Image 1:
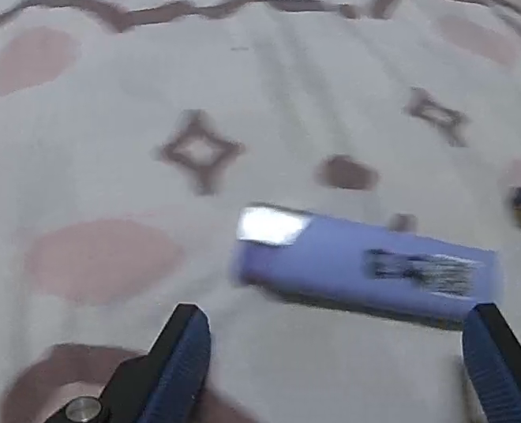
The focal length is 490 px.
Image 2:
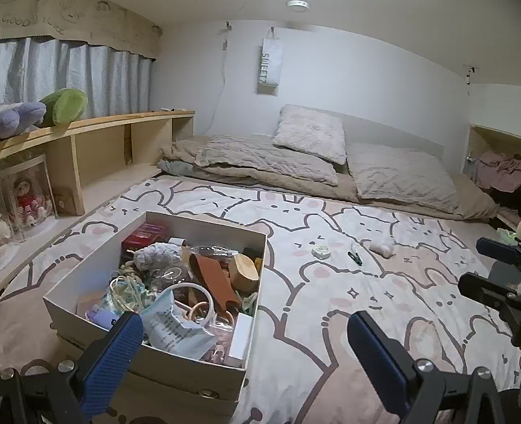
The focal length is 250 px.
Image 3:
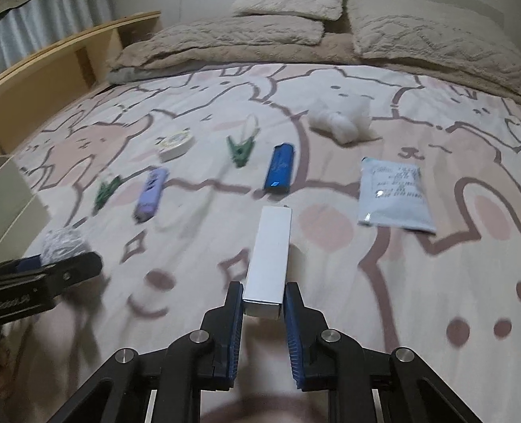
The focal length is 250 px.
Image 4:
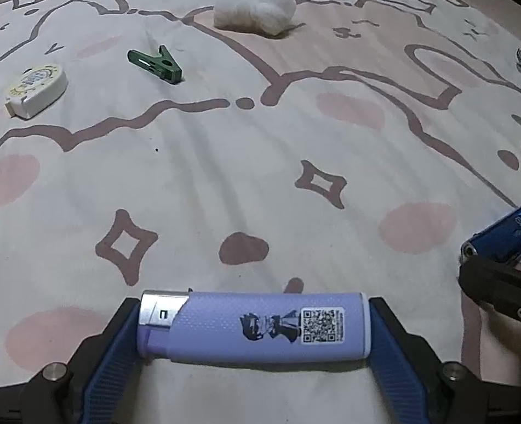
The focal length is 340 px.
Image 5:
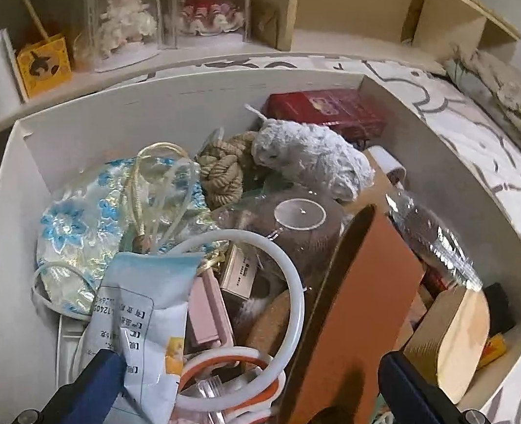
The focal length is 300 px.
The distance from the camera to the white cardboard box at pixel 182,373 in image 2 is 8.0 in.
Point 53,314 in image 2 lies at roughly 8.0 in from the camera.
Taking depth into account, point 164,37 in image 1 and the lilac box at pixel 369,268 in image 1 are 5.3 in apart.
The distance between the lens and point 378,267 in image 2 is 24.3 in.
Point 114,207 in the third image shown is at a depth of 9.7 in.
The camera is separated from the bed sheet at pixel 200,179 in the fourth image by 6.3 in.
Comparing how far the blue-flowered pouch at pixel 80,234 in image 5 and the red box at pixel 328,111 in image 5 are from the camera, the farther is the red box.
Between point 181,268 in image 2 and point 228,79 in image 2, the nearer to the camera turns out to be point 181,268 in image 2.
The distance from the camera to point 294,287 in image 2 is 19.9 in.
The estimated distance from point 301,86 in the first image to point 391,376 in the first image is 4.6 in.
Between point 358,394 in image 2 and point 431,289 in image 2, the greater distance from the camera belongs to point 431,289 in image 2.
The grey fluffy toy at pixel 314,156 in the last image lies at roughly 7.3 in from the camera.
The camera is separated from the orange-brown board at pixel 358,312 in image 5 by 4.6 in.
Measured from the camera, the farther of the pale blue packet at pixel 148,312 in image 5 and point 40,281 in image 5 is point 40,281 in image 5.
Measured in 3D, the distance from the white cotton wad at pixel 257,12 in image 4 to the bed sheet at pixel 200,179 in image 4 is 8.1 in.
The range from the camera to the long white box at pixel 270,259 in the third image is 4.9 in.
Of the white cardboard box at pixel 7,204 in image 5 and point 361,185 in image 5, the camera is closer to the white cardboard box at pixel 7,204 in image 5.
